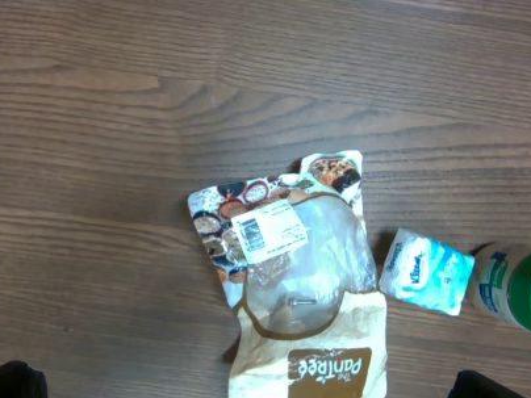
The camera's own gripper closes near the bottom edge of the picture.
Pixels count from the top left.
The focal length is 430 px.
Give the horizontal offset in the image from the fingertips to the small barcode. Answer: right by 0.9 cm
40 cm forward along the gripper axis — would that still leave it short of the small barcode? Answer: no
